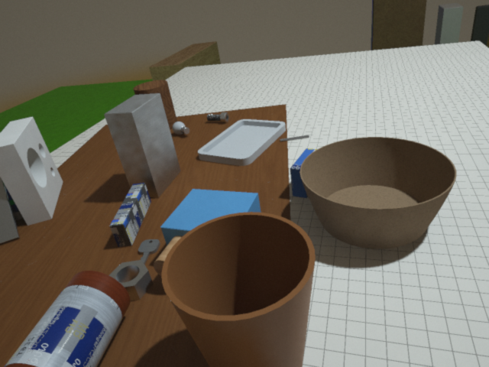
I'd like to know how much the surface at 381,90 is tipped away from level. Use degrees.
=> 0°
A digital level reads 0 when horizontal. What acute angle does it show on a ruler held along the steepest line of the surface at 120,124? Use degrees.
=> 90°
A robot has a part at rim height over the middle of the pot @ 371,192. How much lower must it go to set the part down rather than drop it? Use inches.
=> 2.0 inches
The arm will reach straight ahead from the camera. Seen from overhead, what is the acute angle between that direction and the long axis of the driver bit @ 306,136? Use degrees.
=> 88°
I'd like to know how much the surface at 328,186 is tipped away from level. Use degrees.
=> 71°
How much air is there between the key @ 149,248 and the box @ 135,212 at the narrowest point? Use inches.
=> 0.4 inches
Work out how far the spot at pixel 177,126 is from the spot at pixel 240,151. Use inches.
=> 5.9 inches
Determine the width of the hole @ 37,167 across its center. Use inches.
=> 2.0 inches
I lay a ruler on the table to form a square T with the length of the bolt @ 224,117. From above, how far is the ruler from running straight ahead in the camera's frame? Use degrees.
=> 22°
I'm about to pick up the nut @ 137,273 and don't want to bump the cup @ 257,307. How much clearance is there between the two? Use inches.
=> 3.5 inches
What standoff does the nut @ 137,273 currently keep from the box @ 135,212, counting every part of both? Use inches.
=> 1.8 inches
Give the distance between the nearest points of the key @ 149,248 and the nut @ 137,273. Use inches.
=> 0.4 inches
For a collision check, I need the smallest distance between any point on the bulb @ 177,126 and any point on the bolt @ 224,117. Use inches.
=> 1.8 inches
